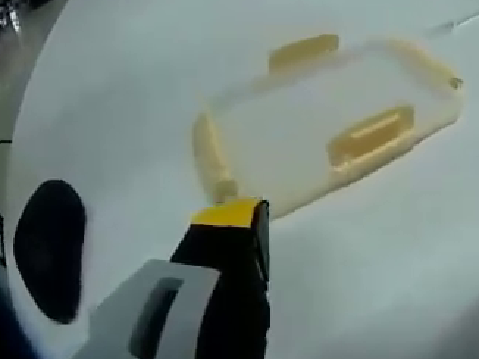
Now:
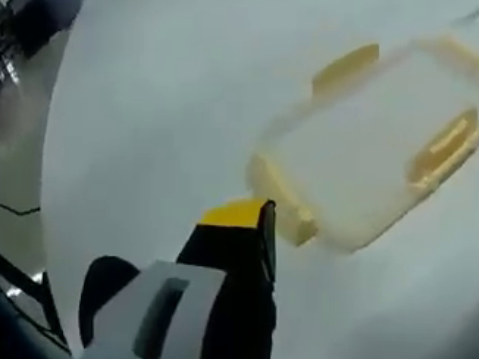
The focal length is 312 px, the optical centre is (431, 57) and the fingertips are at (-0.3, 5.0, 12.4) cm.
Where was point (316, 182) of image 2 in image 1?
[249, 150]
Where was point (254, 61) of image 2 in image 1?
[228, 37]
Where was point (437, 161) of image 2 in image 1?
[360, 149]
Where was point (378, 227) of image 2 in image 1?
[293, 201]
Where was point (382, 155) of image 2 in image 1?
[317, 137]
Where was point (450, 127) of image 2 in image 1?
[378, 118]
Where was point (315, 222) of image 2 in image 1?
[235, 184]
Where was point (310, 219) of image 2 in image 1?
[231, 180]
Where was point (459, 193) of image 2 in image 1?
[385, 186]
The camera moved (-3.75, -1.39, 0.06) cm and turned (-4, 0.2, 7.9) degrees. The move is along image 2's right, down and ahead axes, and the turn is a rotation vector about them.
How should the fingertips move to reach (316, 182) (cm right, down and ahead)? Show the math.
Match in image 1: (249, 150)
Lens distortion: too large to triangulate
Depth by eye ≈ 17.6 cm
Right of the camera ≈ -7.2 cm
Down from the camera ≈ 7.9 cm
From the fingertips = (right, down, depth) − fingertips = (-7.2, 7.9, 17.6) − (-0.3, 5.0, 12.4) = (-6.9, 2.9, 5.2) cm
Between the fingers? no
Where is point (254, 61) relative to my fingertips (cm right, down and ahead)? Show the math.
Match in image 1: (228, 37)
Lens distortion: too large to triangulate
Depth by eye ≈ 26.4 cm
Right of the camera ≈ -16.8 cm
Down from the camera ≈ 0.3 cm
From the fingertips = (right, down, depth) − fingertips = (-16.8, 0.3, 26.4) − (-0.3, 5.0, 12.4) = (-16.5, -4.7, 14.0) cm
Between the fingers? no
